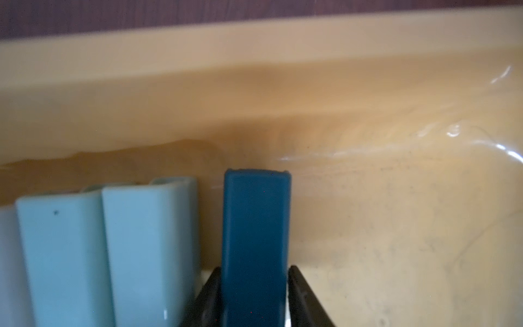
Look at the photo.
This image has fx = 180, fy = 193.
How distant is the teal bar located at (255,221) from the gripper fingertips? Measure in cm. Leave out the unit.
3.3
